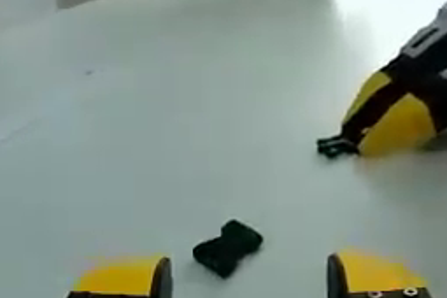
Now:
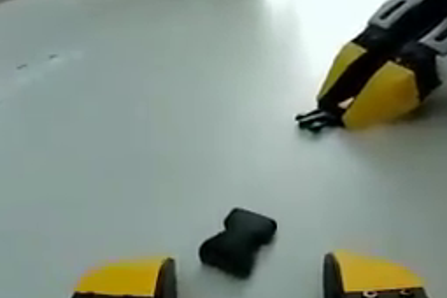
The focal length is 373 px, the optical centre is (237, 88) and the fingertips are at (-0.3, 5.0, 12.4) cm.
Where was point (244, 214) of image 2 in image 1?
[237, 226]
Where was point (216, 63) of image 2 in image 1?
[267, 78]
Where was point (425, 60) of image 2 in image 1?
[444, 94]
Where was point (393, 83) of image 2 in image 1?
[411, 115]
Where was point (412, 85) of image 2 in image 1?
[428, 118]
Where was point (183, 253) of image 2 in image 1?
[182, 254]
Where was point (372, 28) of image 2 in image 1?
[402, 57]
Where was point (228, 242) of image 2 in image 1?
[222, 248]
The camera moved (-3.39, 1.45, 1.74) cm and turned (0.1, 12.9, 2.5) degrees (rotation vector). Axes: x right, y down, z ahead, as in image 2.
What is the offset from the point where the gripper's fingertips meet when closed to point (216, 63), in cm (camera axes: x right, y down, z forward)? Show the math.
Same point in image 1: (267, 78)
Lens distortion: small
With the camera's turn undone = (267, 78) rotated by (-0.1, -12.9, -2.5) degrees = (182, 79)
Shift in x = 182 − 216 = -34 px
Pixels from centre = 182 − 237 = -55 px
Depth = (focal length × move right − pixels from centre × move ahead) ÷ shift = (373 × (-3.39) − (-55) × 1.74) ÷ (-34) = (-1264.47 − (-95.7)) ÷ (-34) = -1168.77 ÷ (-34) = 34.4 cm
Right of the camera = (x − centre x) × depth ÷ focal length = (216 − 237) × 34.4 ÷ 373 = -1.9 cm
Down from the camera = (y − centre y) × depth ÷ focal length = (63 − 88) × 34.4 ÷ 373 = -2.3 cm
From the fingertips = (right, down, depth) − fingertips = (-1.9, -2.3, 34.4) − (-0.3, 5.0, 12.4) = (-1.6, -7.3, 22.0) cm
Is that point where the fingertips would close? no
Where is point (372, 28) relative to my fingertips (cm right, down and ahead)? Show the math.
Same point in image 1: (402, 57)
Lens distortion: too large to triangulate
Depth by eye ≈ 24.9 cm
Right of the camera ≈ 9.5 cm
Down from the camera ≈ -4.2 cm
From the fingertips = (right, down, depth) − fingertips = (9.5, -4.2, 24.9) − (-0.3, 5.0, 12.4) = (9.8, -9.2, 12.5) cm
Is that point where the fingertips would close? no
